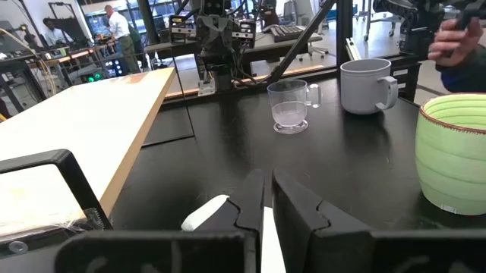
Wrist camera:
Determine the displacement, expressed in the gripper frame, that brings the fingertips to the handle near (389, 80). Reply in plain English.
The move that takes the tool tip to the handle near (389, 80), in its own frame, is 22.8 cm right, 1.0 cm up and 31.7 cm forward.
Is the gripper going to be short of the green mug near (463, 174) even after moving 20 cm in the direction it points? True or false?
False.
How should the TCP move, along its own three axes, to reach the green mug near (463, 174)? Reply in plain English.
The TCP reaches the green mug near (463, 174) after a tool-frame translation of 18.4 cm right, 4.8 cm down and 9.7 cm forward.
